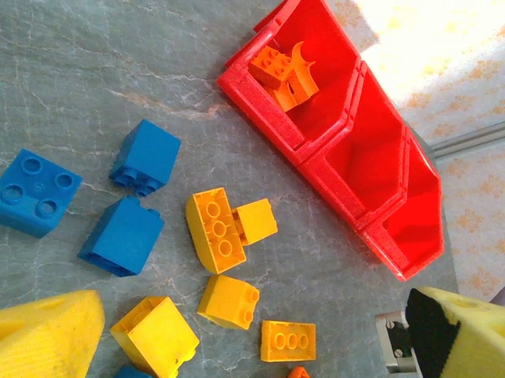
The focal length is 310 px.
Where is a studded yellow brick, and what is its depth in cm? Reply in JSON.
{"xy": [255, 220], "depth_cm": 26.3}
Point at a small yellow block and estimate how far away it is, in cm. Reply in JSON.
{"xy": [229, 302], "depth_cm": 23.4}
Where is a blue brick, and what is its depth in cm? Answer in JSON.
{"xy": [37, 189], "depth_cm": 15.6}
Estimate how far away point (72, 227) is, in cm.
19.7
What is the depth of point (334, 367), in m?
0.327
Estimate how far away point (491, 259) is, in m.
0.656
